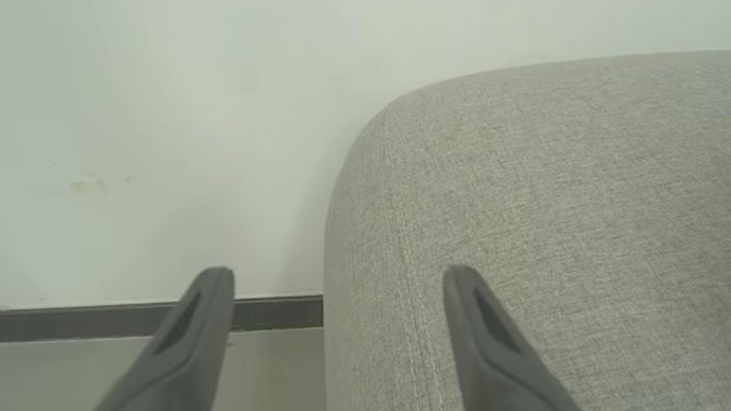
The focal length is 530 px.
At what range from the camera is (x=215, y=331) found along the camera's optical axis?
3.67 inches

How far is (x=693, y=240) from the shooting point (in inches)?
7.40

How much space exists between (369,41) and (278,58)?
73 mm

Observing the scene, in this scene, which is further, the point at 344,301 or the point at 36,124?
the point at 36,124

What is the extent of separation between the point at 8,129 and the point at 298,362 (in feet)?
1.171

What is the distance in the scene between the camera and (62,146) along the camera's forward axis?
46.9cm

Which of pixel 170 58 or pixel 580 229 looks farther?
pixel 170 58

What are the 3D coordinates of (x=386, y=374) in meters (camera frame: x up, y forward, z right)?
(-0.064, 0.194, 0.007)

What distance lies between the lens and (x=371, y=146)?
327 mm

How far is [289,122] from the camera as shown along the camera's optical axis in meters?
0.461

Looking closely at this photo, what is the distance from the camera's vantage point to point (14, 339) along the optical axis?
0.602 meters

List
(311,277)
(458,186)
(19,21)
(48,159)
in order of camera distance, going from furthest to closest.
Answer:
(311,277) → (48,159) → (19,21) → (458,186)

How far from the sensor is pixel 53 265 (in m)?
0.549

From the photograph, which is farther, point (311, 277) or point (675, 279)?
point (311, 277)

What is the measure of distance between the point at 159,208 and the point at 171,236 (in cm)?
3.5

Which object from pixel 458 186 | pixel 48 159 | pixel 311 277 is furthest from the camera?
pixel 311 277

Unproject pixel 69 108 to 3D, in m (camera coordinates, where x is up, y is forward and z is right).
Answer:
(0.081, 0.449, -0.250)

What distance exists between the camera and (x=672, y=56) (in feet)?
1.149

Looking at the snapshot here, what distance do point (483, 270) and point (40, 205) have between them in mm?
469

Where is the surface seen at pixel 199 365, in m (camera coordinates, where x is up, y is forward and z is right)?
(-0.026, 0.084, -0.028)

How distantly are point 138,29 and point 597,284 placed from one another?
379 mm

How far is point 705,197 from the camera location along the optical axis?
0.205 m

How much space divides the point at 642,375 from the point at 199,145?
0.408 metres
